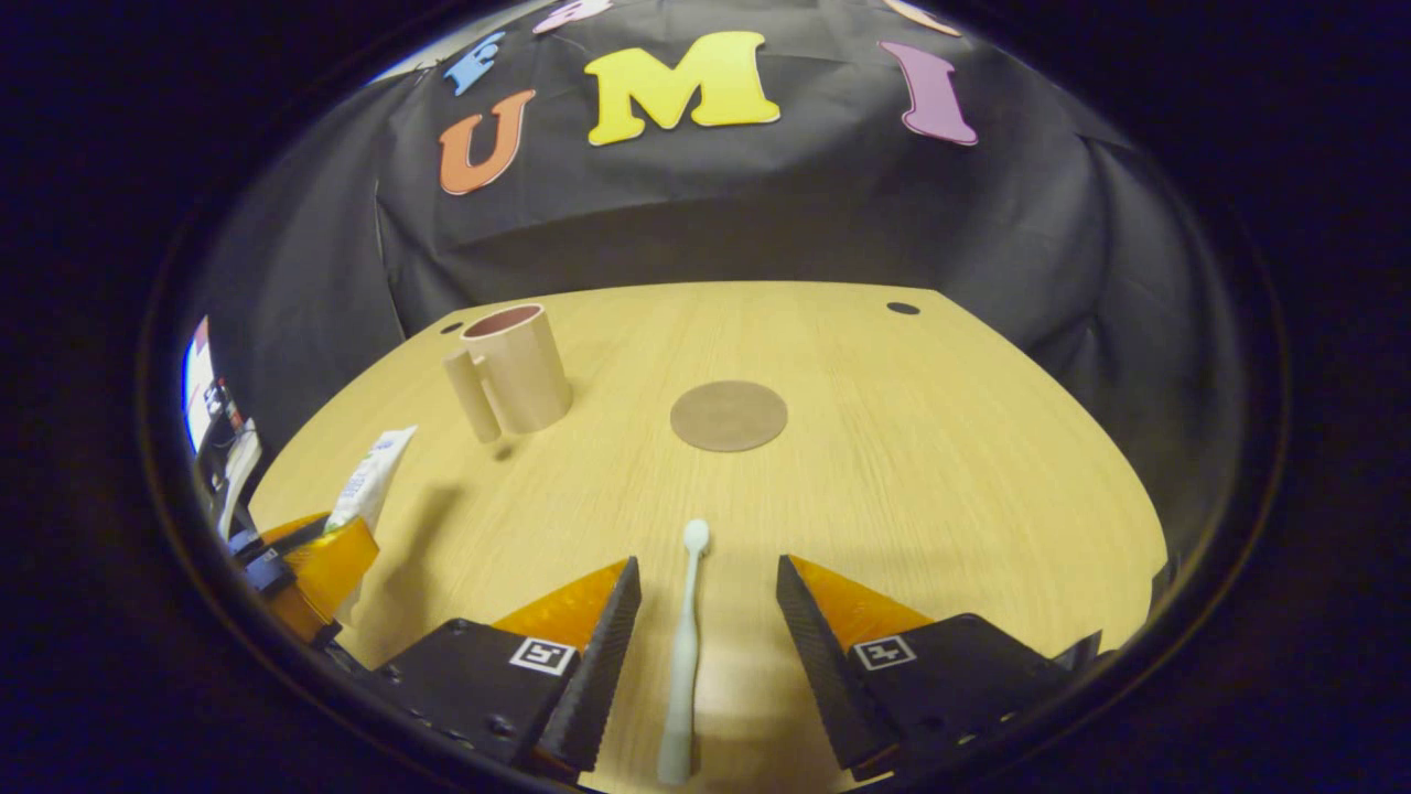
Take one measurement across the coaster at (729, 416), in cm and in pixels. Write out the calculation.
True span ≈ 9.3 cm
Edge pixels: (670, 416), (787, 416)
Apparent span = 787 - 670 = 117 px
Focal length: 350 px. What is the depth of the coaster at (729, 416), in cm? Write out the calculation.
Depth = focal length · true span / apparent span = 350 · 9.3 / 117 = 27.8 cm
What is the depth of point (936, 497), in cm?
19.0
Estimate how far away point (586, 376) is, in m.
0.35
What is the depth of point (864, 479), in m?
0.21
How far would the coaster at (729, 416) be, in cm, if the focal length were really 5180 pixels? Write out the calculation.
Depth = focal length · true span / apparent span = 5180 · 9.3 / 117 = 411.7 cm
